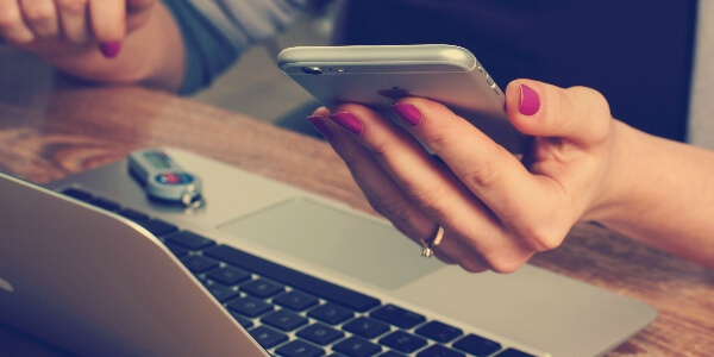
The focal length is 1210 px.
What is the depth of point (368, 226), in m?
0.573
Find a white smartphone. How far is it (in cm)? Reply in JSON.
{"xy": [404, 80], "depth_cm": 40.8}
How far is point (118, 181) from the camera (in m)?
0.594
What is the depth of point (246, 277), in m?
0.493
